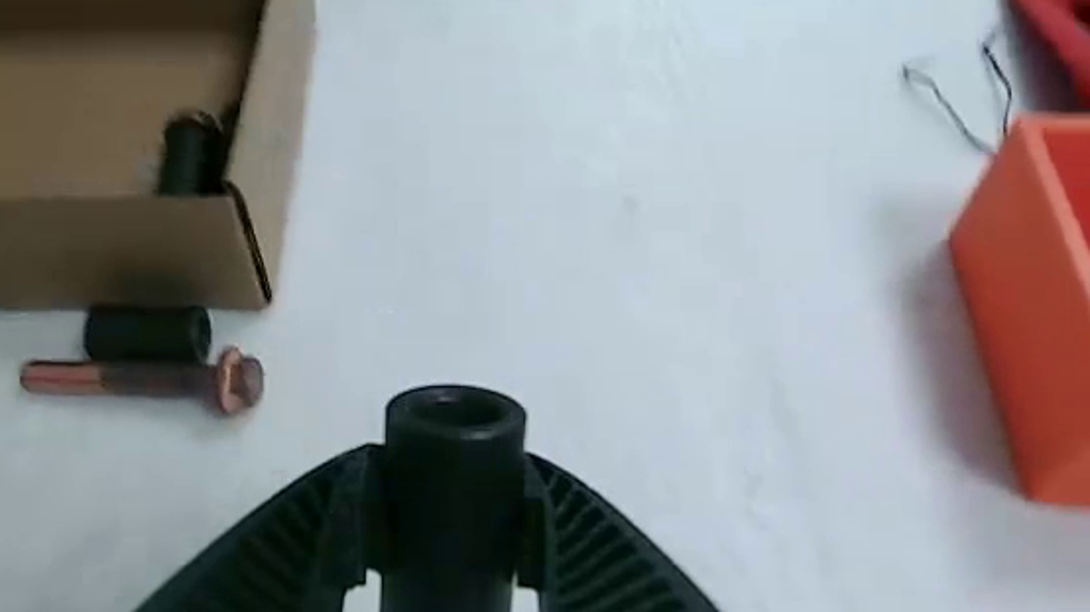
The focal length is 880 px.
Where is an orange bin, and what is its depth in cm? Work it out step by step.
Pixel: (1031, 325)
Endpoints: (1019, 119), (1019, 487)
Span in pixels = 487 - 119 = 368 px
Actual span ≈ 11.0 cm
Distance = focal length · actual span / span in pixels = 880 · 11.0 / 368 = 26.3 cm
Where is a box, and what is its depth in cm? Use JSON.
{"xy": [274, 91], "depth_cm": 29.6}
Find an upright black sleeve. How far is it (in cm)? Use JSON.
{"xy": [451, 544], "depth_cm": 12.8}
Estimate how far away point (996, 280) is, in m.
0.273
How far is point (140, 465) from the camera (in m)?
0.260
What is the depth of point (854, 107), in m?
0.345
